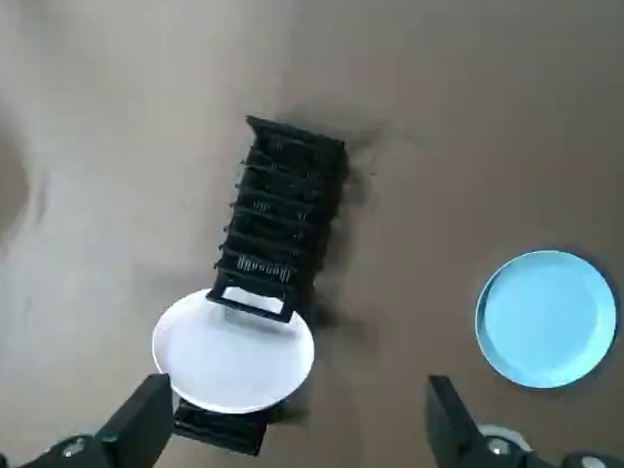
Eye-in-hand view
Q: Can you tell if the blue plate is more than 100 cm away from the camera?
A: Nope
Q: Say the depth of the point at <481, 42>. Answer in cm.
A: Depth: 54.7 cm.
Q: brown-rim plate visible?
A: Nope
